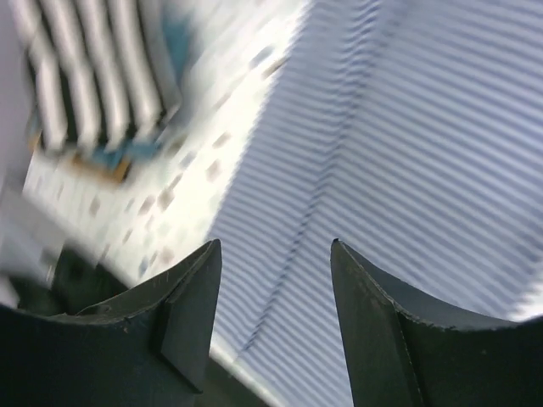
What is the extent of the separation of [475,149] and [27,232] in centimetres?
64.1

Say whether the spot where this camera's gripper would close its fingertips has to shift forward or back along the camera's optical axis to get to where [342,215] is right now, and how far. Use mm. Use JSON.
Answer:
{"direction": "forward", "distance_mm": 173}

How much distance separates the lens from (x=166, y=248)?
1.369 ft

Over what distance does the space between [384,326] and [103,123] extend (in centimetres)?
37.5

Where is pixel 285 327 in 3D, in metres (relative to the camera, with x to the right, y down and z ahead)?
(0.008, 0.125, 0.350)

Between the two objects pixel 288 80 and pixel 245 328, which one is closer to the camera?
pixel 288 80

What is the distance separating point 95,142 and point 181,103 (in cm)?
10.8

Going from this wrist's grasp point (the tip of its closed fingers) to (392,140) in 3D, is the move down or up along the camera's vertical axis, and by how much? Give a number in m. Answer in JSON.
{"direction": "up", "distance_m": 0.080}

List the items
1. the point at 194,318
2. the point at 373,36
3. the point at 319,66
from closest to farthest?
the point at 194,318 < the point at 373,36 < the point at 319,66

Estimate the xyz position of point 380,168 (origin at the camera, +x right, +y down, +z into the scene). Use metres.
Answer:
(0.094, -0.037, 0.307)

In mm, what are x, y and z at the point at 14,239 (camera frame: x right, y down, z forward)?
(-446, 52, 558)

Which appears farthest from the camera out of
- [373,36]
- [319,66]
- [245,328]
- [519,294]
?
[245,328]

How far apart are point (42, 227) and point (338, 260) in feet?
1.843

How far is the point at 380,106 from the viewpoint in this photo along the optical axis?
0.305 m

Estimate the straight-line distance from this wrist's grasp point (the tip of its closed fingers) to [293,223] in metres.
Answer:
0.196

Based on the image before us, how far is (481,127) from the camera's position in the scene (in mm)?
271

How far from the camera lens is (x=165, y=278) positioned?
9.8cm

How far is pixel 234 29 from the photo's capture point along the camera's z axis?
370 millimetres

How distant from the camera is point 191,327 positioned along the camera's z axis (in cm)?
9.7

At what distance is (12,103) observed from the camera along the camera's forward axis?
0.510 m

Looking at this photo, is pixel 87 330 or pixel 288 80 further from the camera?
pixel 288 80

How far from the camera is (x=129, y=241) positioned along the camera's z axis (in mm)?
444

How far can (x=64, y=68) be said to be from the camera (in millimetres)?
365

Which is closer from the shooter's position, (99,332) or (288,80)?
(99,332)

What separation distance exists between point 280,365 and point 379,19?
35.6 cm

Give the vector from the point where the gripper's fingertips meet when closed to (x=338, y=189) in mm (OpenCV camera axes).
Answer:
(60, -37, 174)

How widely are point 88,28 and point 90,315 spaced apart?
1.335 feet
